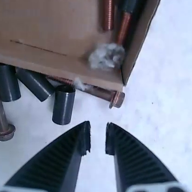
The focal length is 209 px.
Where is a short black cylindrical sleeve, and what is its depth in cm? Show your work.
Pixel: (63, 105)
Edge pixels: (61, 124), (66, 84)
Apparent span = sqrt((66 - 61)^2 + (124 - 84)^2) = 40 px
Actual span: about 3.6 cm
Depth = focal length * actual span / apparent span = 209 * 3.6 / 40 = 18.8 cm
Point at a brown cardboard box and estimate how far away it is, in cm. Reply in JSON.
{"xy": [43, 52], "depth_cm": 17.1}
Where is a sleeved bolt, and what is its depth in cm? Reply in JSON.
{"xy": [132, 1], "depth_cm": 14.9}
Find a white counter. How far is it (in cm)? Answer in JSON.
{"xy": [191, 80], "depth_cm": 18.9}
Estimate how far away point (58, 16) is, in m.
0.17
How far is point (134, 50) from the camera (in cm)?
14.8
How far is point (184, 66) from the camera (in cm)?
18.5
